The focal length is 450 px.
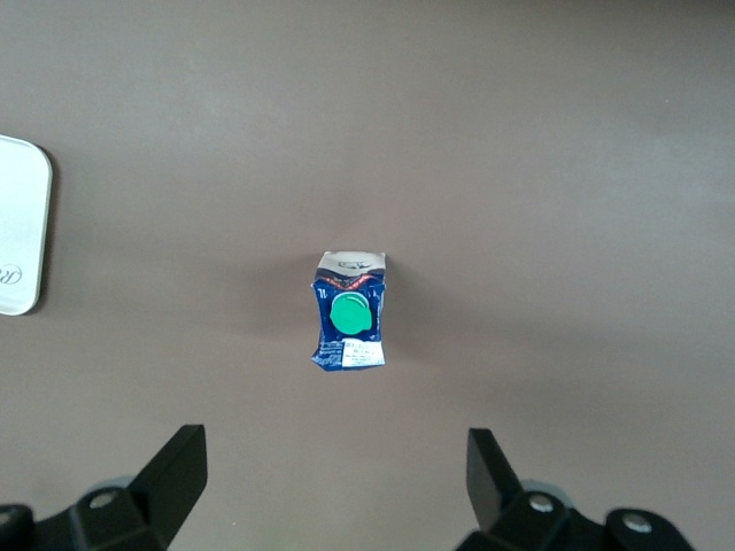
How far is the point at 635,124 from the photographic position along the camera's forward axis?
0.52m

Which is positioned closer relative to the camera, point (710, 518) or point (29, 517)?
point (29, 517)

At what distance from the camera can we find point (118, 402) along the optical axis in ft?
1.94

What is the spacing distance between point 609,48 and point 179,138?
50.9 centimetres

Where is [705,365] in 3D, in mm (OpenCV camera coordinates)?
(431, 114, 566)

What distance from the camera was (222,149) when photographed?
530 mm

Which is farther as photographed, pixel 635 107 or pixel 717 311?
pixel 717 311

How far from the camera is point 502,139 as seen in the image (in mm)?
521

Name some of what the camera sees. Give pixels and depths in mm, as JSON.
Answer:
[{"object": "milk", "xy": [350, 311], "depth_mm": 362}]

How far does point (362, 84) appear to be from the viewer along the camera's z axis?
513mm

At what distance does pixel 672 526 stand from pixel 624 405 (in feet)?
1.85

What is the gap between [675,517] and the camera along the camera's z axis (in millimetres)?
605

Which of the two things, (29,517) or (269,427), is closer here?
(29,517)

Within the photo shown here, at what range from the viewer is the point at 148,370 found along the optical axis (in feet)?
1.91

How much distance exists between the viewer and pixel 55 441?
1.981ft

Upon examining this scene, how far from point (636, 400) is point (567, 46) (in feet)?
1.47

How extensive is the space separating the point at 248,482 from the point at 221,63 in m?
0.54

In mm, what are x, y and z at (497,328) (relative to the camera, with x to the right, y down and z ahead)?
(161, 65, 563)
